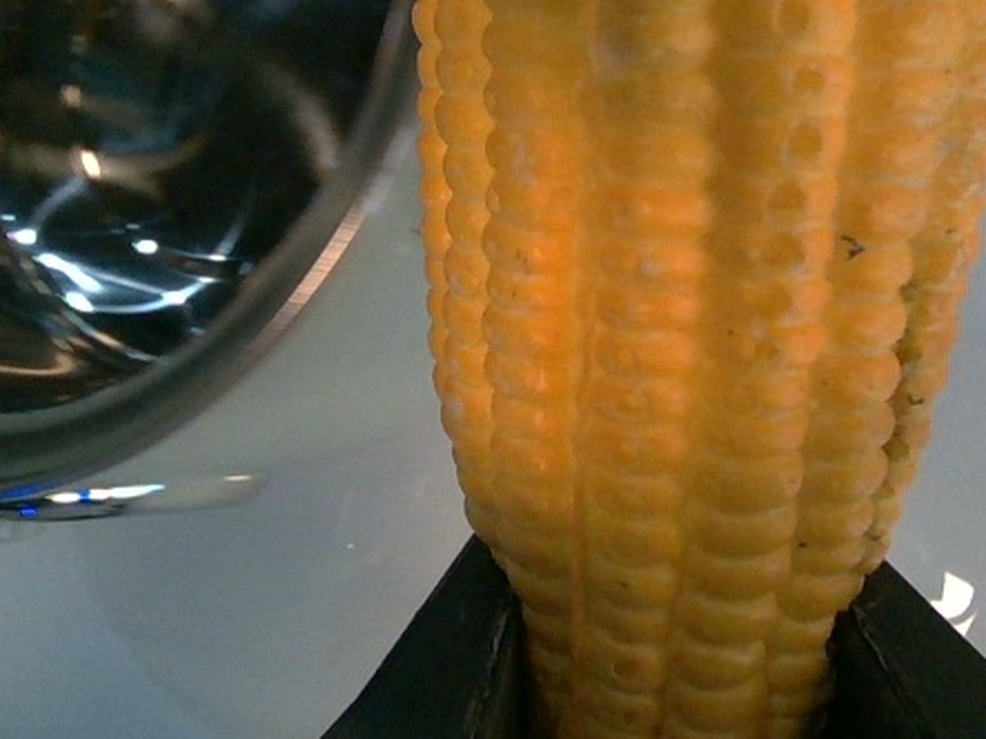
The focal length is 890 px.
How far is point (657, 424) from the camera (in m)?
0.064
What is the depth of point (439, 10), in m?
0.067
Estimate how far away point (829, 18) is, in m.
0.057
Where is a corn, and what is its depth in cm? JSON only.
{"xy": [713, 14], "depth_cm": 5.7}
